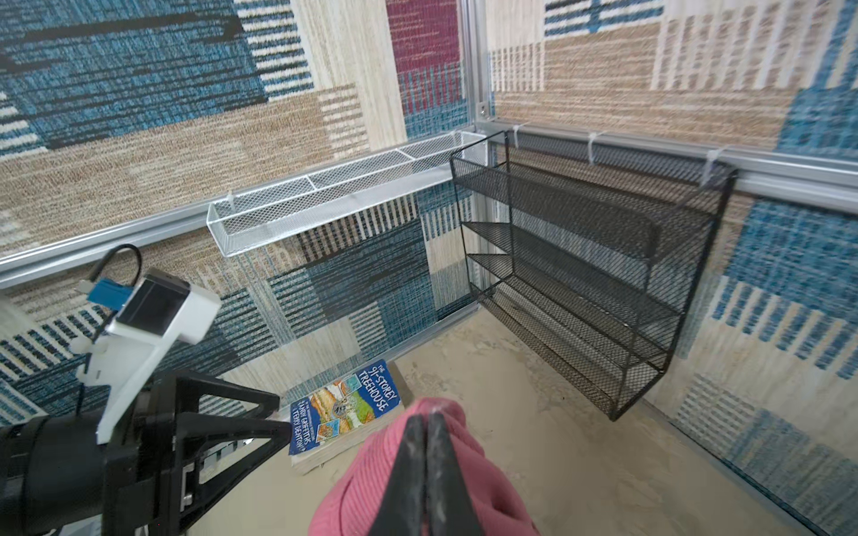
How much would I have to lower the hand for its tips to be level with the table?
The tips are 16.5 in up.
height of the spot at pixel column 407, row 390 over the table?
It's 0.0 in up.
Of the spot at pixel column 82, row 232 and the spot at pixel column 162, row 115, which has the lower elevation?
The spot at pixel column 82, row 232 is lower.
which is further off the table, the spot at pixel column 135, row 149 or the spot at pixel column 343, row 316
The spot at pixel column 135, row 149 is higher.
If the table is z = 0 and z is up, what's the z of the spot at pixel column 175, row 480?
Its height is 13.3 in.
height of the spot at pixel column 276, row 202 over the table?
It's 14.6 in up.
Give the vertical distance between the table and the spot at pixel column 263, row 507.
Its height is 0.0 in.
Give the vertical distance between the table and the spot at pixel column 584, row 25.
It's 20.0 in up.
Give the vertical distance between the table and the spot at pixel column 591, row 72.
Its height is 18.0 in.
